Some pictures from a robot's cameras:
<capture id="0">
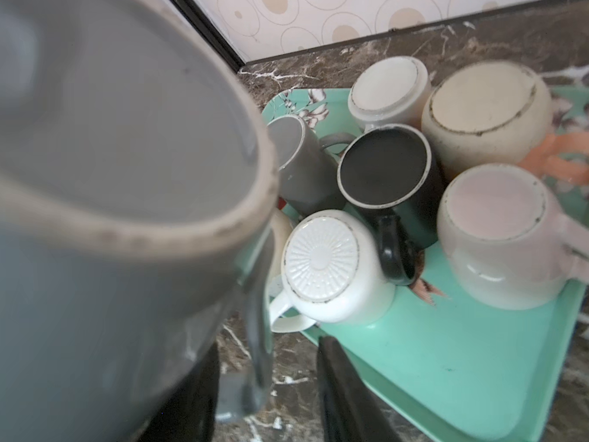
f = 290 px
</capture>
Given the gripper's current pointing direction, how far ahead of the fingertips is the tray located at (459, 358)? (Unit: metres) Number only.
0.091
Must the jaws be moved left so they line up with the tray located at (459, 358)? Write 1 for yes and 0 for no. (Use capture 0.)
0
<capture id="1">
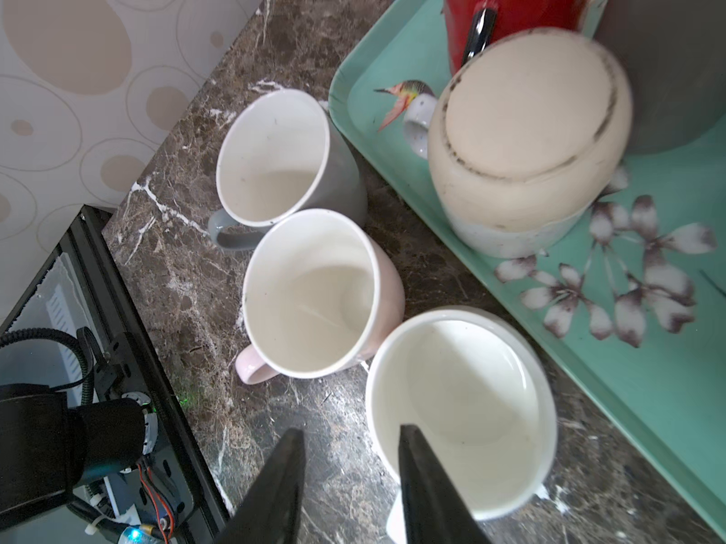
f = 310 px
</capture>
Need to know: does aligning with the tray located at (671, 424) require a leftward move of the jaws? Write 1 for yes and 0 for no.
0
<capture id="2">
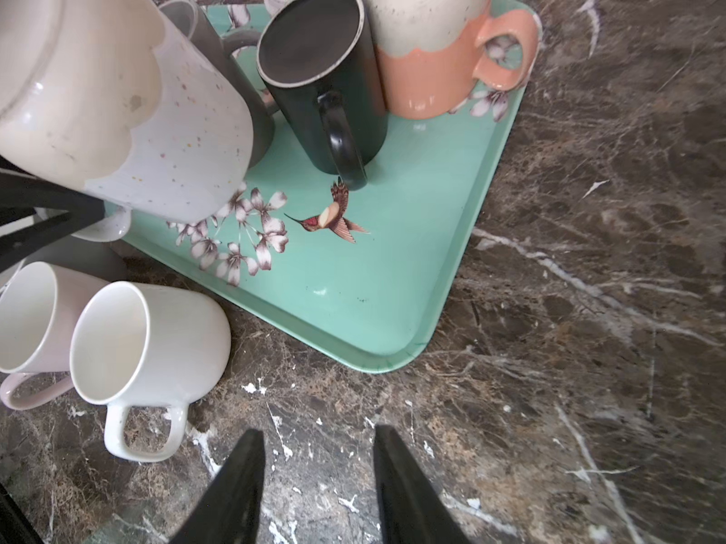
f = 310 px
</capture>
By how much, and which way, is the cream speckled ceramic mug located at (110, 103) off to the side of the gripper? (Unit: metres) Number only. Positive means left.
0.079
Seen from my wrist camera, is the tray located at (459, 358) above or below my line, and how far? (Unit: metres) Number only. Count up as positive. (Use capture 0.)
-0.137
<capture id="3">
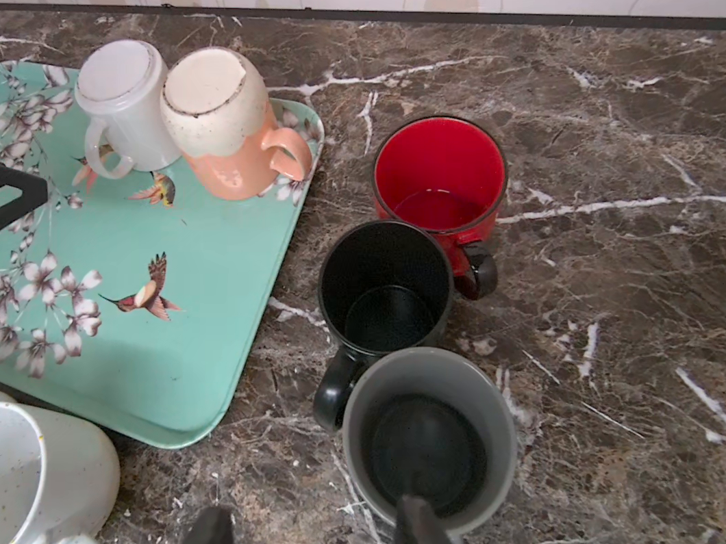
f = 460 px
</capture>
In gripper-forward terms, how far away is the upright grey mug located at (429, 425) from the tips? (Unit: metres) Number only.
0.171
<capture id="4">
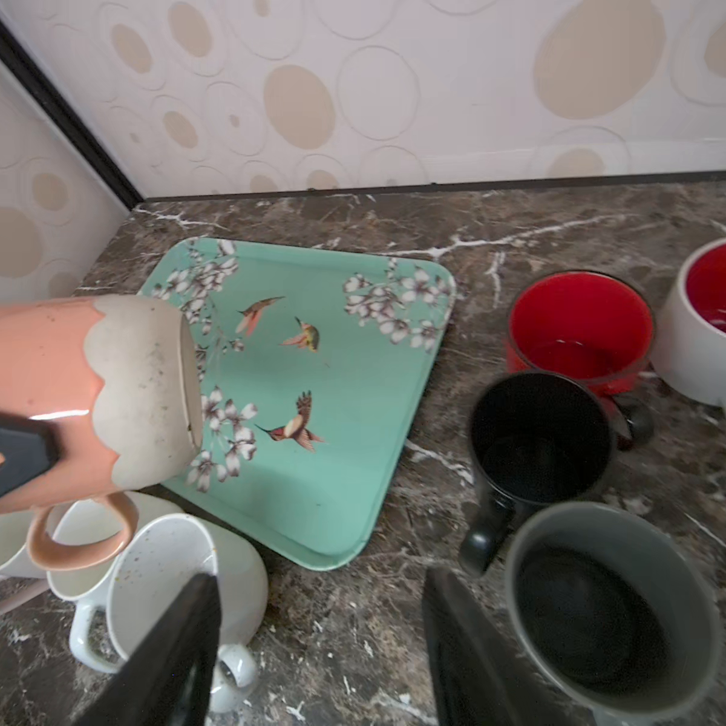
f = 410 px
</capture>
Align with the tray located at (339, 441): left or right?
right
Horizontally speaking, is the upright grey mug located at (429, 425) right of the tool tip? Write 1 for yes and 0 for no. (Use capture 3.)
1
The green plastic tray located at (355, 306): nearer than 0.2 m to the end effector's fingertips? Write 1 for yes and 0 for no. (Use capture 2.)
1
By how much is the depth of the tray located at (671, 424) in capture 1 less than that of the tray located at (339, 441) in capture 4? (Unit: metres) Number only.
0.218
